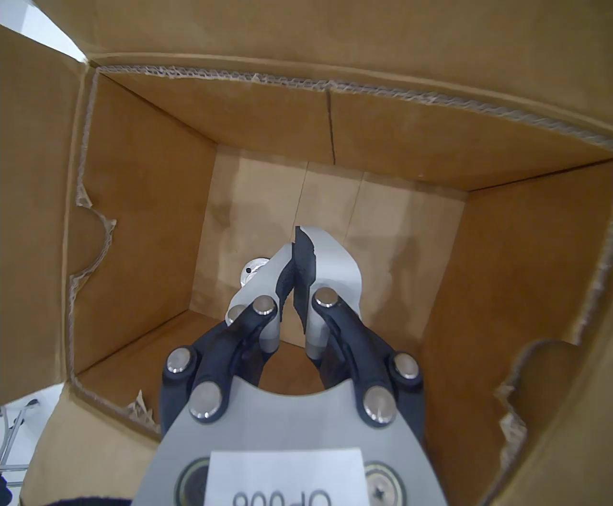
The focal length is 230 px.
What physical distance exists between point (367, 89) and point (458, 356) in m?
0.207

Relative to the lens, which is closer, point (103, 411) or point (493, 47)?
point (493, 47)

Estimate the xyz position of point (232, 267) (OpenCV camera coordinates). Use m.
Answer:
(-0.082, 0.028, 0.295)

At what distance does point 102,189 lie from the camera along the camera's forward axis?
0.522 feet

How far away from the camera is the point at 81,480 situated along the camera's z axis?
0.422 ft

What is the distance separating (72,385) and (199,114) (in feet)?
0.754

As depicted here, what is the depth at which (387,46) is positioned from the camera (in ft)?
0.284

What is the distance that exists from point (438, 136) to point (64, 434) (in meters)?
0.313

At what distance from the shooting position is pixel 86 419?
0.488 ft

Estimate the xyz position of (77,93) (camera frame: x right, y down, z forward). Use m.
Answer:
(-0.132, -0.092, 0.128)

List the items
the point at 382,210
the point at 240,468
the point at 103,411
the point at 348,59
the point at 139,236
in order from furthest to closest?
the point at 382,210, the point at 139,236, the point at 103,411, the point at 348,59, the point at 240,468

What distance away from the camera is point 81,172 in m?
0.142

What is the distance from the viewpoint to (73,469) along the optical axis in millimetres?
132

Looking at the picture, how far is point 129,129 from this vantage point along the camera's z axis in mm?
165

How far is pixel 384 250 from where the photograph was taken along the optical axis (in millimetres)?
255

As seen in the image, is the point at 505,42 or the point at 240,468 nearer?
the point at 240,468

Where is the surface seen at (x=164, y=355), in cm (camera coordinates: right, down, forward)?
(-12.5, 10.4, 21.4)

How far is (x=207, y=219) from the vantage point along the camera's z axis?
29.6cm

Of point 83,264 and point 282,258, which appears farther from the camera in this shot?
point 83,264

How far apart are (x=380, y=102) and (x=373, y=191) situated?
14.6 centimetres

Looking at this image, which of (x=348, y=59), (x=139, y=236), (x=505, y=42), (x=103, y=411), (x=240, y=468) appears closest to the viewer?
(x=240, y=468)

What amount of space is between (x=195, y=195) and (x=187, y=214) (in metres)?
0.024

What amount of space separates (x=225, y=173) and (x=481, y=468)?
0.339 meters
